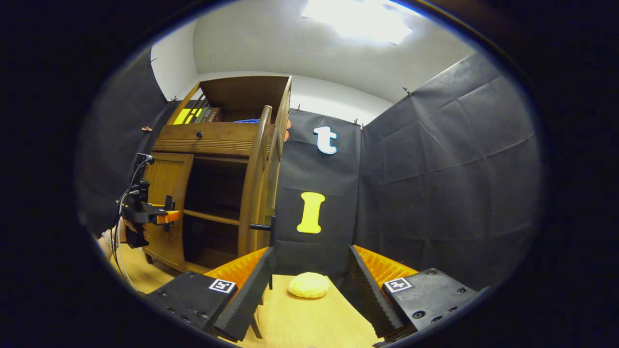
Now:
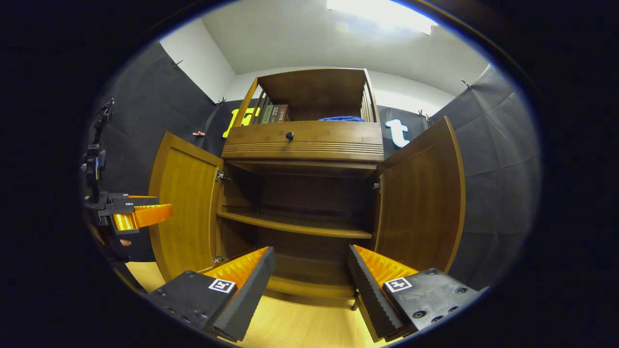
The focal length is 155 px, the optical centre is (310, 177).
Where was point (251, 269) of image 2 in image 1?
on the gripper
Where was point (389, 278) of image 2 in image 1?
on the gripper
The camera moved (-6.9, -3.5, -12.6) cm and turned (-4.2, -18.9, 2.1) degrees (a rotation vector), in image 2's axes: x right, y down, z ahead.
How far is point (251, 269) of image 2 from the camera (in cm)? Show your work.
In image 1: it moves with the camera, so can't triangulate
Estimated depth ≈ 9.5 cm
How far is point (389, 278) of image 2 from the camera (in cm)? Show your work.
In image 1: it moves with the camera, so can't triangulate
Estimated depth ≈ 7.3 cm
